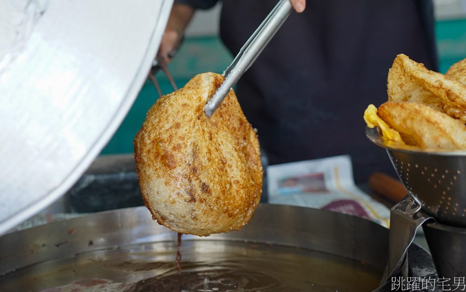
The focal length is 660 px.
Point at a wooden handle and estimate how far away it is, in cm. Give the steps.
Pixel: (387, 186)
Edges: (369, 176), (404, 195)
Size in pixels = sqrt((404 - 369)^2 + (195 - 176)^2) = 40 px
Physical size ≈ 5.7 cm
Depth = focal length * physical size / size in pixels = 660 * 5.7 / 40 = 94.0 cm
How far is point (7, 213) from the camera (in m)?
0.52
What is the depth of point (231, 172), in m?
0.69
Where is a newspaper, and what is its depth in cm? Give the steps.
Pixel: (323, 189)
Edges: (267, 172), (389, 209)
Size in pixels = sqrt((389 - 267)^2 + (209 - 172)^2) = 127 px
Physical size ≈ 19.8 cm
Depth = focal length * physical size / size in pixels = 660 * 19.8 / 127 = 102.9 cm
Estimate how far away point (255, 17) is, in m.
1.20
